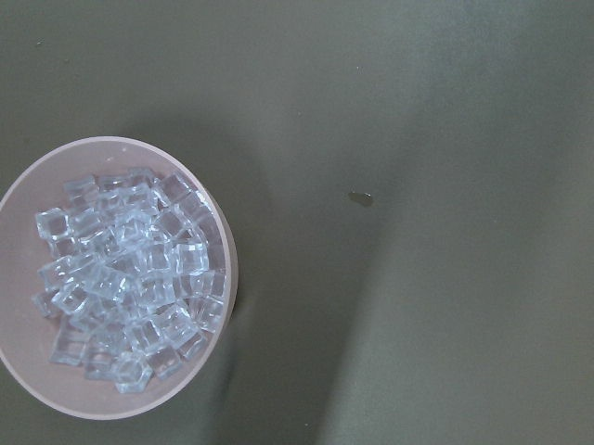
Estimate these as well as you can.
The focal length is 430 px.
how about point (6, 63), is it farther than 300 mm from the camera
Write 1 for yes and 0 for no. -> 1
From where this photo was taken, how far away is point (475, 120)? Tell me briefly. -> The depth of point (475, 120) is 355 mm.
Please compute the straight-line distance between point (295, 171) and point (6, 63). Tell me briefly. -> Measured in 3D, the distance from point (295, 171) to point (6, 63) is 336 mm.
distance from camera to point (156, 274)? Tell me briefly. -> From the lens, point (156, 274) is about 338 mm away.
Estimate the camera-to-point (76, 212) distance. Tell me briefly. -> The range from the camera to point (76, 212) is 356 mm.
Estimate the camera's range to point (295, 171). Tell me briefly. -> The estimated depth of point (295, 171) from the camera is 382 mm.
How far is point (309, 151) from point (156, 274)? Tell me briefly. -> Straight-line distance, point (309, 151) to point (156, 274): 166 mm.
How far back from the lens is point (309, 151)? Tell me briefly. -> Measured from the camera, point (309, 151) is 381 mm away.
